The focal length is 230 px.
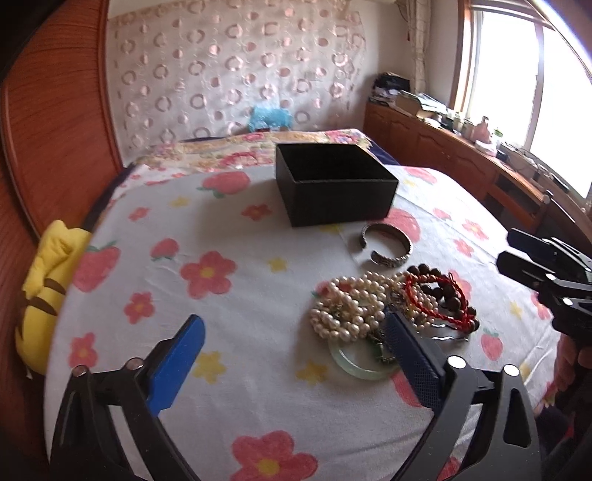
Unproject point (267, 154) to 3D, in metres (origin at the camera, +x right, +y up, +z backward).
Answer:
(-0.147, 0.515, -1.118)

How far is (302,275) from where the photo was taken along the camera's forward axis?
206mm

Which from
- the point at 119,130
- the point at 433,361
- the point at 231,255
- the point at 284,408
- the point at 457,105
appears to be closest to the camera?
the point at 433,361

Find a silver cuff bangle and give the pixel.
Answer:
[387,245]

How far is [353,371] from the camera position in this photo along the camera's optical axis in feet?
0.47

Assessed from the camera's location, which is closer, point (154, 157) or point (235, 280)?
point (235, 280)

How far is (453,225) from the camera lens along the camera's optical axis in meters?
0.28

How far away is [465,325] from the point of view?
0.15 meters

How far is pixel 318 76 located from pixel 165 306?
2.19 metres

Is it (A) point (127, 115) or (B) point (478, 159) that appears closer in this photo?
(B) point (478, 159)

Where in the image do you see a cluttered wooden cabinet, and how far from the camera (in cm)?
[462,148], 104.7 cm

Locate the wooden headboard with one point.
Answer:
(55, 121)

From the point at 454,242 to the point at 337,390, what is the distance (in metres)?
0.24

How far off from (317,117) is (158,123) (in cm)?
147.6

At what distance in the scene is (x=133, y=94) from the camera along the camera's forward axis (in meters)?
1.23

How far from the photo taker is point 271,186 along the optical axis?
319mm

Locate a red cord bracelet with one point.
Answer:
(434, 300)

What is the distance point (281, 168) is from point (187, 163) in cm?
96.9

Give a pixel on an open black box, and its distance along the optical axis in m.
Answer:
(335, 182), 0.221 m

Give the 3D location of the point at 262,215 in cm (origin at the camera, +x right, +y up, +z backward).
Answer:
(-4.0, 4.4, -26.9)

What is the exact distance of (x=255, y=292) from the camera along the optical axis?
0.19 metres

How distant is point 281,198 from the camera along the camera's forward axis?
0.971 ft

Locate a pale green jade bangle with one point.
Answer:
(355, 363)
